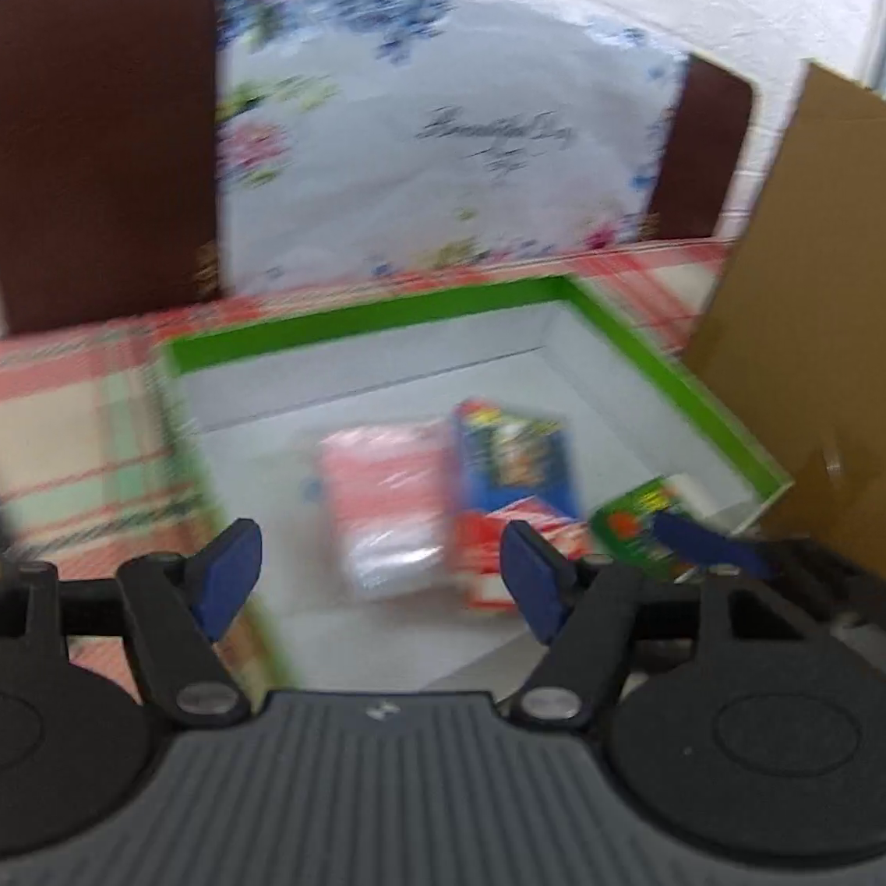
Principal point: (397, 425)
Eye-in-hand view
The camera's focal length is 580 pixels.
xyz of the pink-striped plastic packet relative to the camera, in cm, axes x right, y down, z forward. (0.4, 5.0, 25.4)
